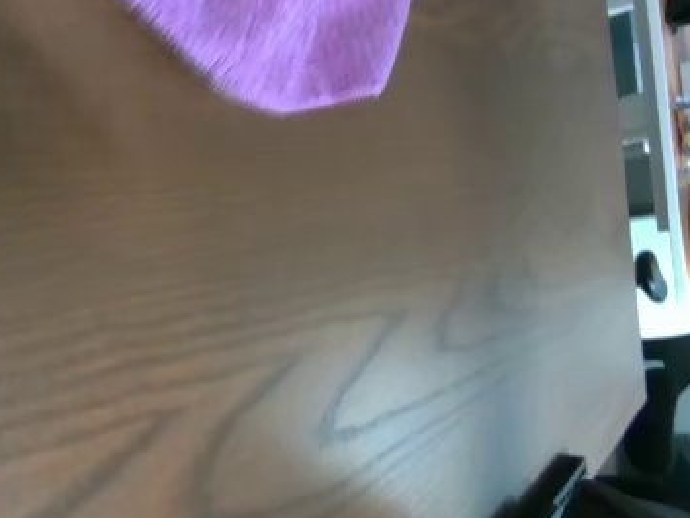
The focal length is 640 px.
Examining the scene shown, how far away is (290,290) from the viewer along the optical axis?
0.33 m

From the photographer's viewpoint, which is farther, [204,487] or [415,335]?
[415,335]

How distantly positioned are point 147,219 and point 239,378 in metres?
0.09

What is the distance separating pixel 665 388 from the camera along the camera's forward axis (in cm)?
176.3

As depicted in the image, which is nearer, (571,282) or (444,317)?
(444,317)

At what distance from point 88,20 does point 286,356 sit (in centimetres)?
17.8

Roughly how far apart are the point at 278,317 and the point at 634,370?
0.73 metres

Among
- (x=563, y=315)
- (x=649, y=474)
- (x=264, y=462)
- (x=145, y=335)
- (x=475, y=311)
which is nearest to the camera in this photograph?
(x=145, y=335)

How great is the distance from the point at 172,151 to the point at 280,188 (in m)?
0.07

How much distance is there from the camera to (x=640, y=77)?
1201 millimetres

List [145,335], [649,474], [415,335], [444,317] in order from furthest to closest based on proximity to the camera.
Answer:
1. [649,474]
2. [444,317]
3. [415,335]
4. [145,335]

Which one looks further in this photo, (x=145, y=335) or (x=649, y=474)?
(x=649, y=474)

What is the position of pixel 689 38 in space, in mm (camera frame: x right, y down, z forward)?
(614, -398, 1250)

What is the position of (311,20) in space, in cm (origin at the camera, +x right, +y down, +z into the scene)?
(-1.9, -12.8, 34.8)

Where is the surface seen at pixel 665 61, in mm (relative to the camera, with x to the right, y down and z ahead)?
(547, -339, 1188)

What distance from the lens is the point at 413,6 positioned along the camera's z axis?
458mm

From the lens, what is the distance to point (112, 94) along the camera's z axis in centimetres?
24.5

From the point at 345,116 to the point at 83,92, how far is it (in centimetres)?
17.6

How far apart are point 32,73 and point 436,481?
0.36m

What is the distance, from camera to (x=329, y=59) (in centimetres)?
35.9

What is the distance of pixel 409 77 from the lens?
446 millimetres

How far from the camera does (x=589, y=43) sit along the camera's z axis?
2.703 ft

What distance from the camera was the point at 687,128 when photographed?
1.23 m
